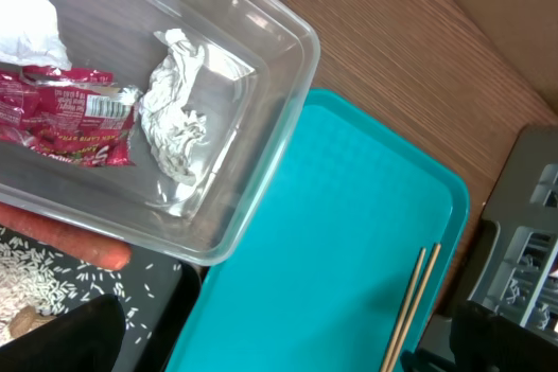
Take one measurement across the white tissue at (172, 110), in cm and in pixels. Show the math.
Real span ≈ 11.9 cm
Endpoints: (172, 30), (172, 179)
Apparent span = 179 − 30 = 149 px
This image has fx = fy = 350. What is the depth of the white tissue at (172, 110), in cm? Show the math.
Depth = focal length × real span / apparent span = 350 × 11.9 / 149 = 28.0 cm
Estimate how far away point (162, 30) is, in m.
0.296
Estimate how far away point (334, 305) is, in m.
0.405
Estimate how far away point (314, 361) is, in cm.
40.2
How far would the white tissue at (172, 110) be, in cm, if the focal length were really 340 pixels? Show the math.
Depth = focal length × real span / apparent span = 340 × 11.9 / 149 = 27.2 cm
